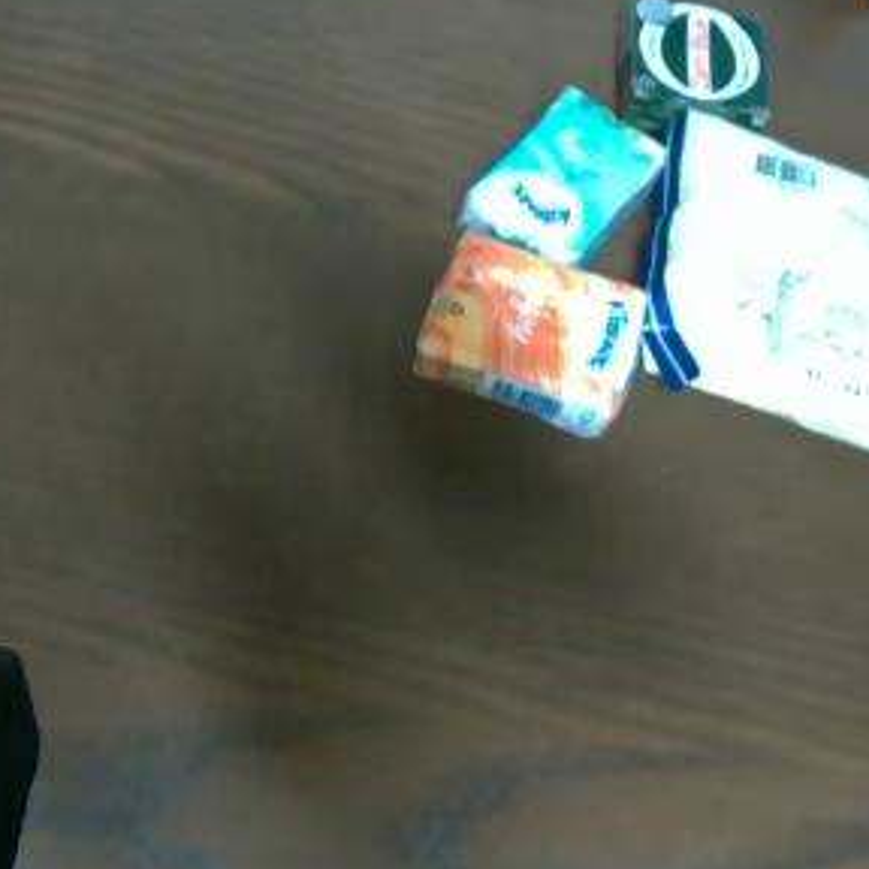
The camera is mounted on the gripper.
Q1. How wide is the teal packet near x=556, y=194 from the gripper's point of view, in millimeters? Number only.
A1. 48

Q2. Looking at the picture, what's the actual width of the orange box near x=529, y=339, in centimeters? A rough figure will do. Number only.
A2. 7

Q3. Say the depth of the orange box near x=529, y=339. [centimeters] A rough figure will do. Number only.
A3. 34

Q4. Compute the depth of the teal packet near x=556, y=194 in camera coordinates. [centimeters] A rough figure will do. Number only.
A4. 37

